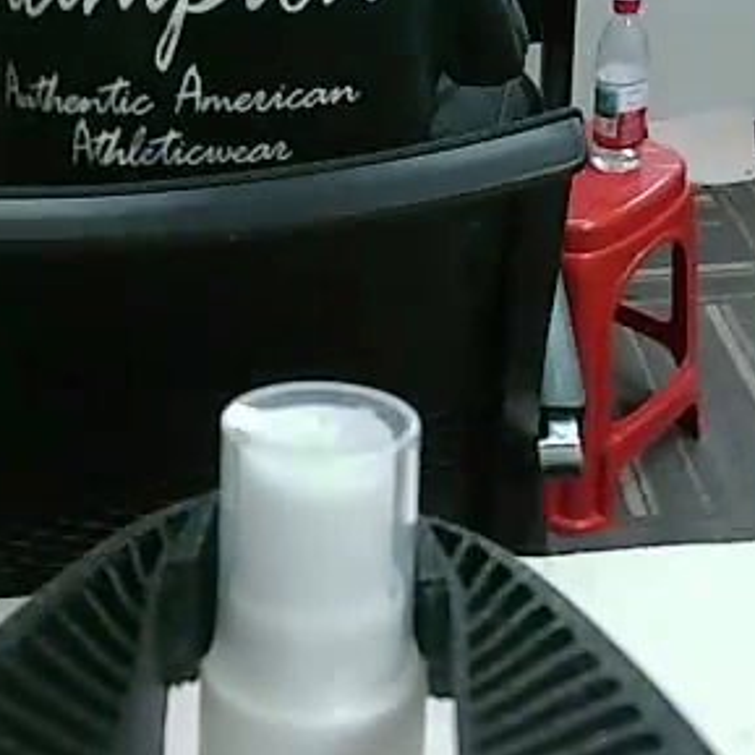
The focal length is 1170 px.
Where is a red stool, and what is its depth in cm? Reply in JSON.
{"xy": [628, 215], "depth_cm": 144.8}
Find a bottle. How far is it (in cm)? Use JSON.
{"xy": [623, 53], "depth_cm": 145.5}
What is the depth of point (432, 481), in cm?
84.1
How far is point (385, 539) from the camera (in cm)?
12.7
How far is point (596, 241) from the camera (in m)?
1.427
